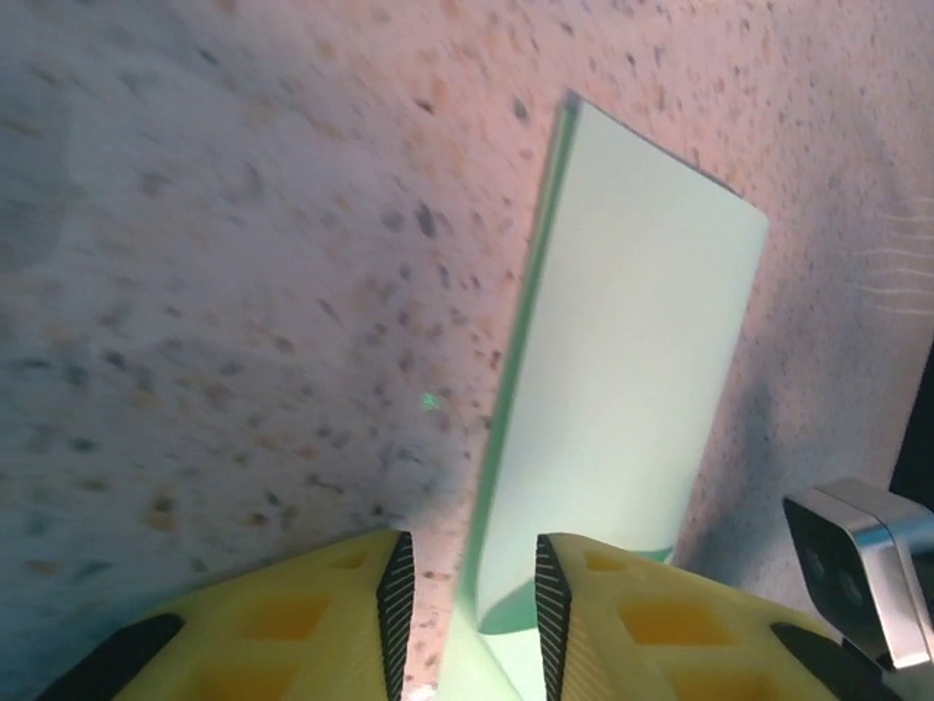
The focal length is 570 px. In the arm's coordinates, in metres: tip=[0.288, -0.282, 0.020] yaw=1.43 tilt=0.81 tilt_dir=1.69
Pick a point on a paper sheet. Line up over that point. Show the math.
Paper sheet: pixel (628, 367)
Spot straight below the gripper: (432, 531)
Error right in the image: about 0.061 m
Error up in the image: about 0.017 m
Image right, in the arm's axes = (cos(yaw), sin(yaw)) = (cos(1.43), sin(1.43)) = (0.140, 0.990)
Image up, in the arm's axes = (-sin(yaw), cos(yaw)) = (-0.990, 0.140)
Move = error right * image right + error up * image up = 0.061 * (0.140, 0.990) + 0.017 * (-0.990, 0.140) = (-0.008, 0.063) m
Target = tip + move = (0.288, -0.282) + (-0.008, 0.063) = (0.280, -0.219) m
Length of the move = sqrt((-0.008)^2 + 0.063^2) = 0.064 m
Lined up to begin with (within 0.02 m)? 0.064 >= 0.02, so no
